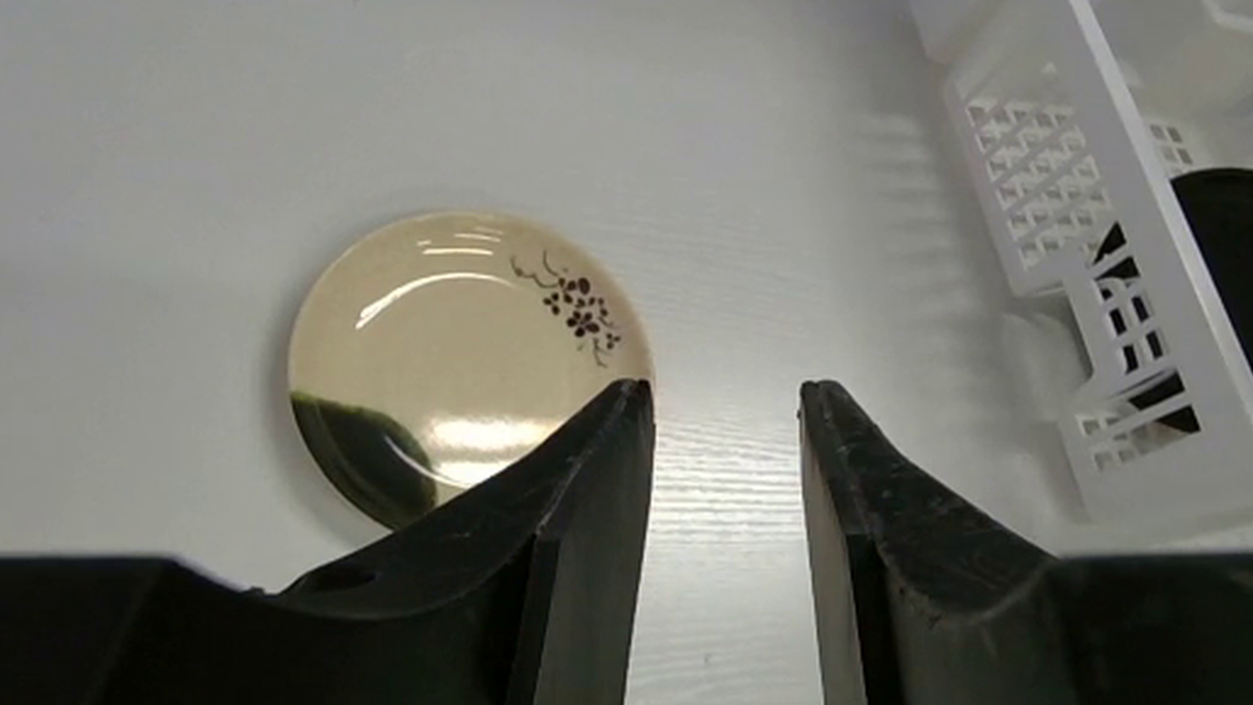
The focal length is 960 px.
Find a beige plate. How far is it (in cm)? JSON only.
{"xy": [457, 332], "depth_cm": 40.4}
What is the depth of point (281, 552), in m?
0.34
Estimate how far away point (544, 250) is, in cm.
43.2
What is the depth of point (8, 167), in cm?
35.4
